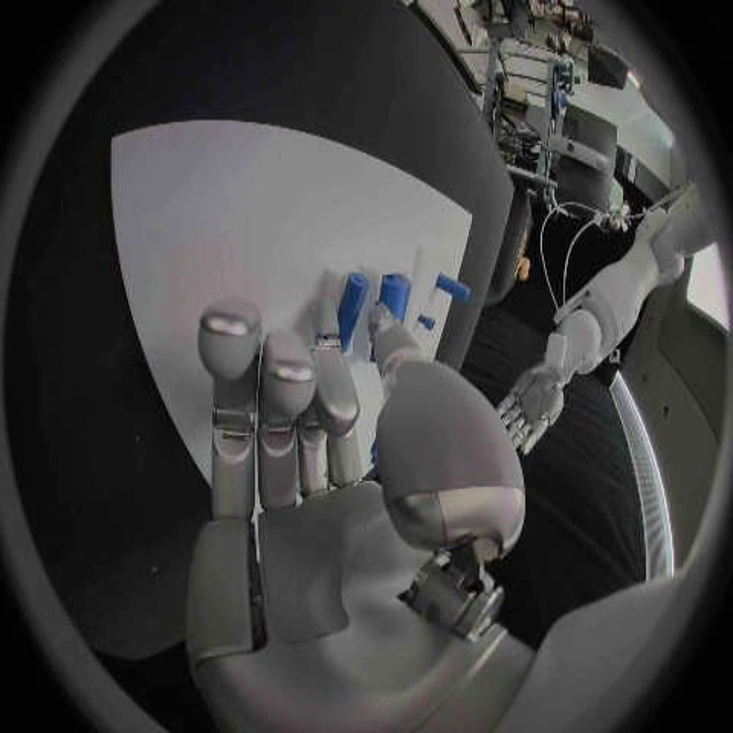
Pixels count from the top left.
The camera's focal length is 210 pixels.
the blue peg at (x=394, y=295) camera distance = 153 millimeters
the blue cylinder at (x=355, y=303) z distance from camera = 143 millimeters
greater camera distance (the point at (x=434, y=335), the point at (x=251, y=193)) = the point at (x=434, y=335)
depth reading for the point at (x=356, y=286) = 139 millimeters
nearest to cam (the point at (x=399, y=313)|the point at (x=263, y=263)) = the point at (x=263, y=263)
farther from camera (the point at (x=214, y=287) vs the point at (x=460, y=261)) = the point at (x=460, y=261)
